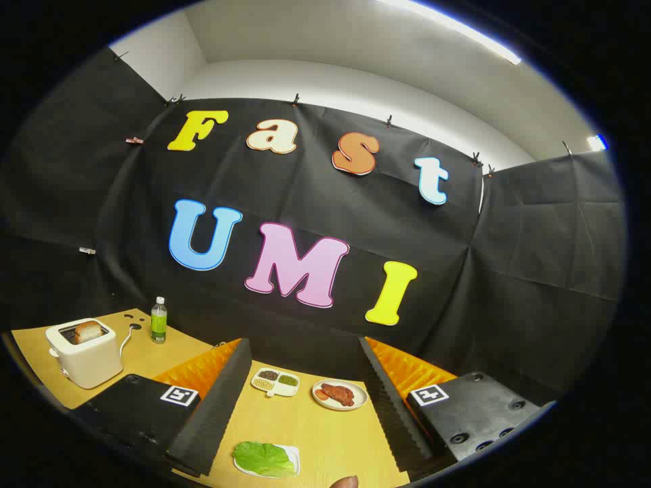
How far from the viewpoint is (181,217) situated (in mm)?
819

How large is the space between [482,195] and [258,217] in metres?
1.106

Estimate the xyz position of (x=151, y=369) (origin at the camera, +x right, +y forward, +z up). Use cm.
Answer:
(-53.0, 41.5, -44.1)

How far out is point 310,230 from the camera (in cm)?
84.1

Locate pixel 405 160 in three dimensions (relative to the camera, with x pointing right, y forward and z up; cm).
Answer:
(36.9, 90.2, 43.3)

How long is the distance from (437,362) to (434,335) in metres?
0.177

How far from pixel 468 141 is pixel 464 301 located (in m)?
1.045

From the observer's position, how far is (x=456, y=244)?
876 millimetres

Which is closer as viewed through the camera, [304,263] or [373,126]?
[304,263]

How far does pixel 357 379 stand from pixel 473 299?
67.8 cm

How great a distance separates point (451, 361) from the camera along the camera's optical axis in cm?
80.4

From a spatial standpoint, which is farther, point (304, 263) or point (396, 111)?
point (396, 111)

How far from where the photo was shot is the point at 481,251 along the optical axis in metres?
0.853

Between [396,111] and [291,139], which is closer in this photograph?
[291,139]

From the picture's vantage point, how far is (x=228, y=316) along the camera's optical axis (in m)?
0.796

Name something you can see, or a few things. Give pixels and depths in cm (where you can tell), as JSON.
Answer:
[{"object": "wooden table", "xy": [309, 427]}, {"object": "small white tray", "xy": [293, 455]}, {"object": "white toaster", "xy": [85, 351]}, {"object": "round white plate", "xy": [340, 394], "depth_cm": 57.6}, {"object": "square black-and-white marker", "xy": [180, 395], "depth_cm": 5.1}, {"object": "white divided dish", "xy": [275, 381], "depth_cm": 60.0}]

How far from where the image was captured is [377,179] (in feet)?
2.894

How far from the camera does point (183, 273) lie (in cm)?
80.3
